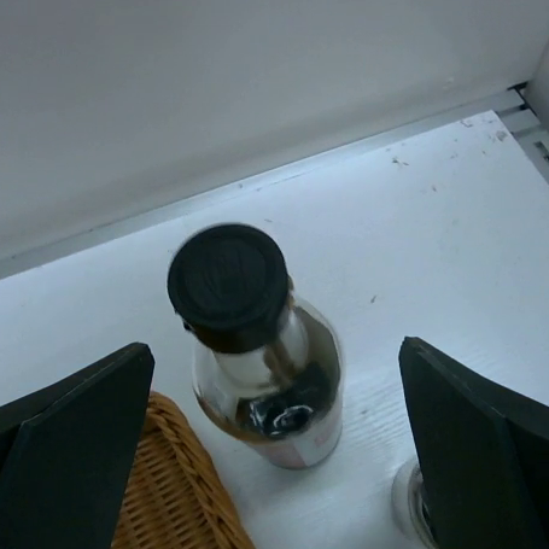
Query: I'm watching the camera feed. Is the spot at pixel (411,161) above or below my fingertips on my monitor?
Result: The spot at pixel (411,161) appears above the fingertips in the image.
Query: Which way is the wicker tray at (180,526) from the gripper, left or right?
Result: Should be left.
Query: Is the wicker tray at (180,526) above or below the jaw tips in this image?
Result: In the image, the wicker tray at (180,526) is below the jaw tips.
